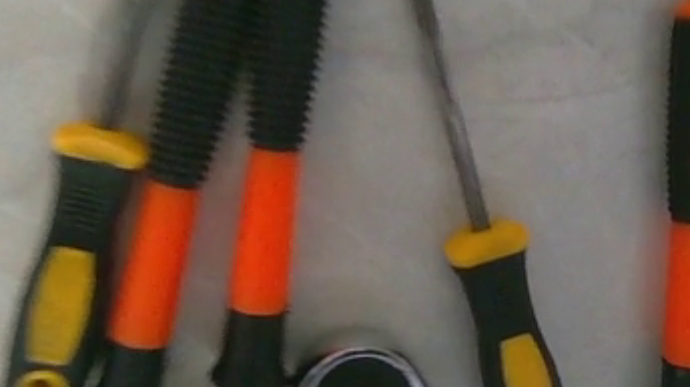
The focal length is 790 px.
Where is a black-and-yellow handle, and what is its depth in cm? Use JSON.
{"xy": [488, 259], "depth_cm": 15.7}
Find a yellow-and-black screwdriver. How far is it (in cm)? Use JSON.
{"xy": [61, 315], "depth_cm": 14.4}
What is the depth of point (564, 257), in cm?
17.2
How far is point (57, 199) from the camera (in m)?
0.143
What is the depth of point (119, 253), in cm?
15.3
